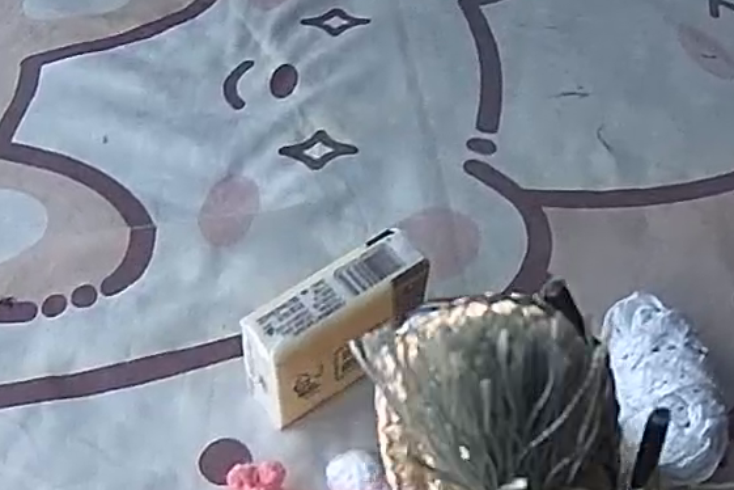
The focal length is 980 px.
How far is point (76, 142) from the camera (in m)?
0.44
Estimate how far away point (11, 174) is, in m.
0.42
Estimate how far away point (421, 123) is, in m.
0.48
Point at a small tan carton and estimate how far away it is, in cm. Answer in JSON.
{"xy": [293, 342], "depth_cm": 34.5}
